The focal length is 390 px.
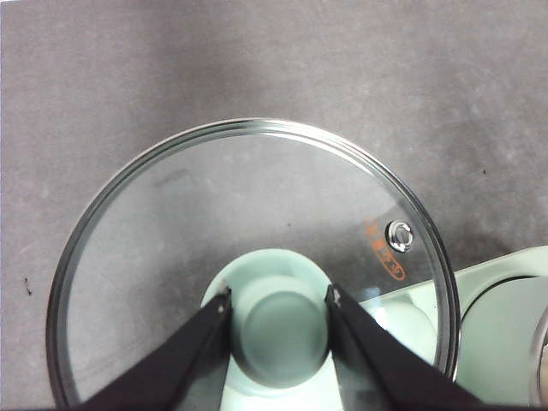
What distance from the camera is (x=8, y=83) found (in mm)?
370

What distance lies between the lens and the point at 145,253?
35.3 cm

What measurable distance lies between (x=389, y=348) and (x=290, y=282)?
3.5cm

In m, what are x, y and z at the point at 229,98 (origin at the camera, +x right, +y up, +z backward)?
(-0.052, 0.110, -0.400)

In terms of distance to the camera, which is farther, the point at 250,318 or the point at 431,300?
the point at 431,300

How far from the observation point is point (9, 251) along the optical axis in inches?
13.34

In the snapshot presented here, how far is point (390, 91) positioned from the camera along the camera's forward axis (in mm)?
429

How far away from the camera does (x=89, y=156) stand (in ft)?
1.20

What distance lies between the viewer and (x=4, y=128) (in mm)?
361

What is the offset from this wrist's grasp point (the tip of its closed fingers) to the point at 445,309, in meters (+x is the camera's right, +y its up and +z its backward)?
(0.066, -0.013, -0.036)

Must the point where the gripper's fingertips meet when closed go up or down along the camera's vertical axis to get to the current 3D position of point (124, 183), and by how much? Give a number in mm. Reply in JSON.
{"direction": "up", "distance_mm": 38}

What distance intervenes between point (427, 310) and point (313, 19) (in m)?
0.33

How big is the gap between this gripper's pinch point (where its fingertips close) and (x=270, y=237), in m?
0.24

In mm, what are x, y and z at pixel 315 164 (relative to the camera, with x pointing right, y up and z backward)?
(34, 40, -382)

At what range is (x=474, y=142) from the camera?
42.9 cm

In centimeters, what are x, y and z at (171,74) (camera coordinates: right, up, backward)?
(-11.0, 13.3, -39.6)

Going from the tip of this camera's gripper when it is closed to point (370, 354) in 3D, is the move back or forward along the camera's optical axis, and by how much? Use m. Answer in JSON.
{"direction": "back", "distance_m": 0.042}

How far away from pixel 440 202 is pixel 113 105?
344mm

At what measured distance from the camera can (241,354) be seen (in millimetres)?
105

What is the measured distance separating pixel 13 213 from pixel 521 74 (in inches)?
21.83

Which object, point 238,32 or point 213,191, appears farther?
point 238,32

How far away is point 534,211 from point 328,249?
9.34 inches

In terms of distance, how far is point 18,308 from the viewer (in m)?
0.33

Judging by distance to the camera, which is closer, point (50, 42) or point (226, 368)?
point (226, 368)

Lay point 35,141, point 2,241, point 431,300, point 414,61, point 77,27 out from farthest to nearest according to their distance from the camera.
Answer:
point 414,61 > point 77,27 > point 35,141 > point 2,241 > point 431,300

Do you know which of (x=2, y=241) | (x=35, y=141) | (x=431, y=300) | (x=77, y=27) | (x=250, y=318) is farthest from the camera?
(x=77, y=27)

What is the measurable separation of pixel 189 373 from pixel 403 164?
372 millimetres
